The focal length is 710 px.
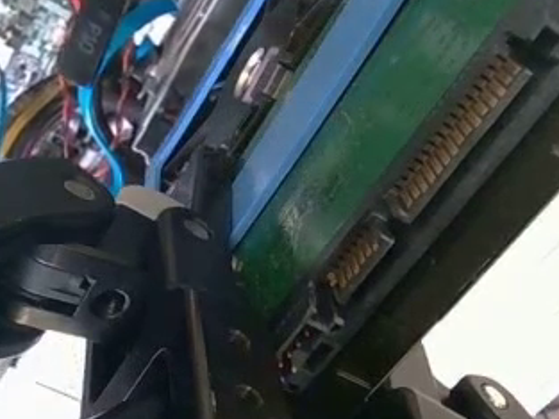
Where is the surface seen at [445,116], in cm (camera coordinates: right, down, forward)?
(2.2, -1.2, 9.6)

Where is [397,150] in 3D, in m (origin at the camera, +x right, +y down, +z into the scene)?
(0.016, -0.008, 0.100)

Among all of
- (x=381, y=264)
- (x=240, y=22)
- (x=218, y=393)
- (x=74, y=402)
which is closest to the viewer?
(x=218, y=393)

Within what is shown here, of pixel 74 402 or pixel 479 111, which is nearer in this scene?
pixel 479 111

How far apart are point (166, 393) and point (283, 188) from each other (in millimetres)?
51

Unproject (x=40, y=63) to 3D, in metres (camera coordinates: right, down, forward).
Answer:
(-0.120, -0.073, 0.351)

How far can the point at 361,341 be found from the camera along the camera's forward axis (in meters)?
0.107

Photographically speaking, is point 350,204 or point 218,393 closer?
point 218,393

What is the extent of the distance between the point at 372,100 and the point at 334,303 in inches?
1.27

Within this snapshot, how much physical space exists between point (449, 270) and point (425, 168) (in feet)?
0.048

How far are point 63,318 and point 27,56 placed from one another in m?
0.280

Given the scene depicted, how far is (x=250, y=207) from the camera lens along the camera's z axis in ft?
0.427

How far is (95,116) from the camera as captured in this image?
26.2 centimetres

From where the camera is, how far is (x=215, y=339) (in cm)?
8.9

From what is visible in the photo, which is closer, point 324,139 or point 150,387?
point 150,387

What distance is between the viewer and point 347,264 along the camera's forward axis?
0.346 ft

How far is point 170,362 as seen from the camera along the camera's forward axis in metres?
0.088

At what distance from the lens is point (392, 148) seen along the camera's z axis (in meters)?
0.102

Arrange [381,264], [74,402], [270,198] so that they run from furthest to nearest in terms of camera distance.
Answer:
[74,402] → [270,198] → [381,264]

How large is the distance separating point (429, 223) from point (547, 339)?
16.60 inches

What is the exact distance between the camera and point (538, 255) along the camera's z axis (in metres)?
0.444

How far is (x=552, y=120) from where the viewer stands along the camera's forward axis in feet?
0.294

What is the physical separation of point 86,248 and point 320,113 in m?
0.046
